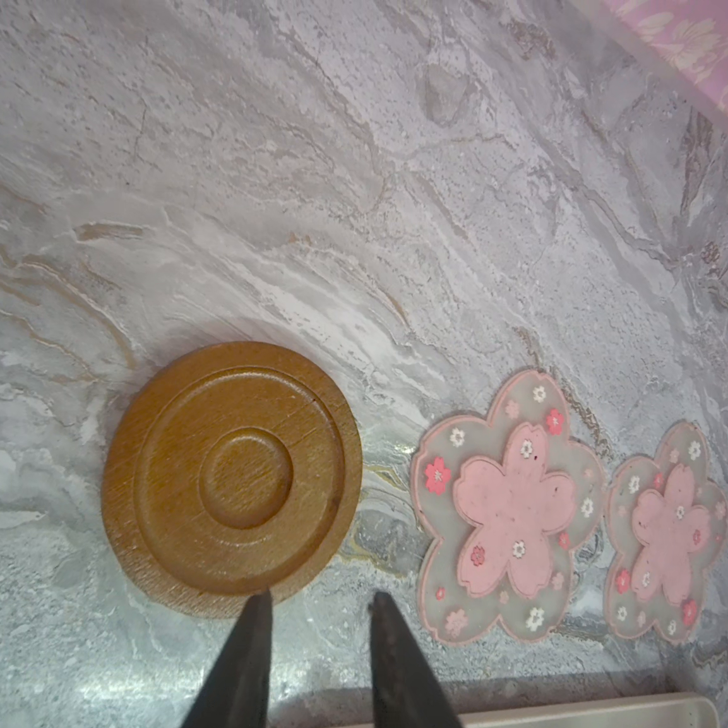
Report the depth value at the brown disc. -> 18.2 centimetres
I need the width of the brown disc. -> 10.8 centimetres
